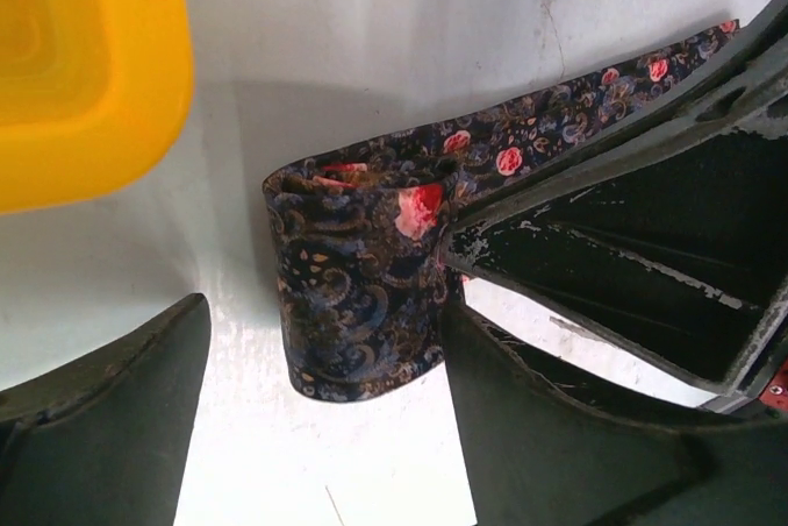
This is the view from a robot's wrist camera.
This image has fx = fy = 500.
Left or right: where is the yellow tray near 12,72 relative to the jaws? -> left
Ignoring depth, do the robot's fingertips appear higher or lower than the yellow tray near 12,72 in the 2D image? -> lower
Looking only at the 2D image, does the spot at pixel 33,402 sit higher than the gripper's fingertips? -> no
